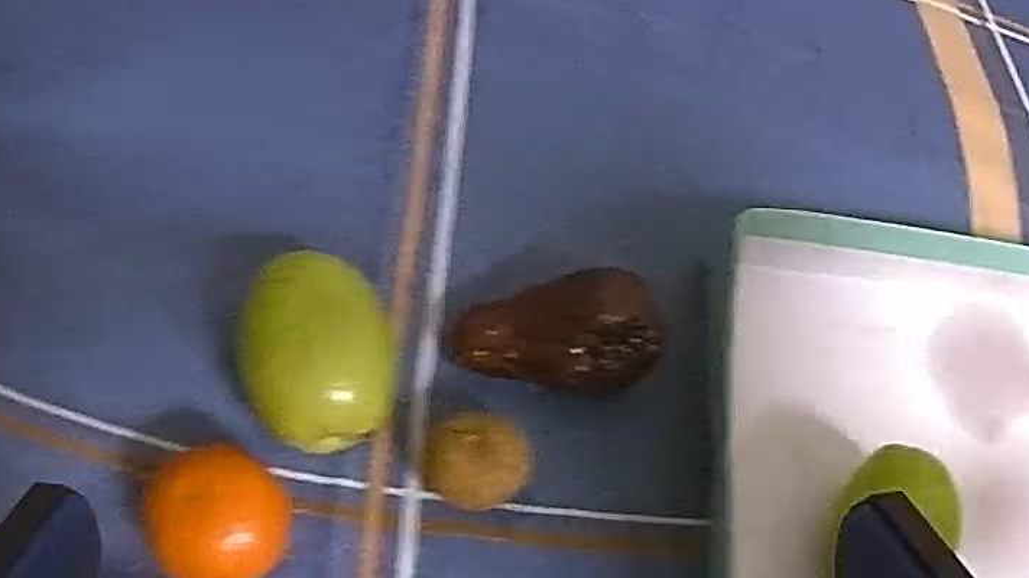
Question: How long is the dark brown fruit located at (586,333), as best you can tell?
[A] 2.1 inches
[B] 3.8 inches
Answer: A

Question: Width across the dark brown fruit located at (586,333), please.
[A] 0.3 inches
[B] 0.2 inches
[C] 0.6 inches
[D] 1.1 inches
Answer: D

Question: What's the distance to the green fruit located at (312,333) from the camera position?
[A] 1.7 inches
[B] 3.7 inches
[C] 17.6 inches
[D] 8.0 inches
Answer: D

Question: need width of the green fruit located at (312,333)
[A] 2.1 inches
[B] 0.7 inches
[C] 1.0 inches
[D] 1.5 inches
Answer: D

Question: Which of the orange located at (216,515) and the dark brown fruit located at (586,333) is at the greater distance from the camera?
[A] the dark brown fruit
[B] the orange
Answer: A

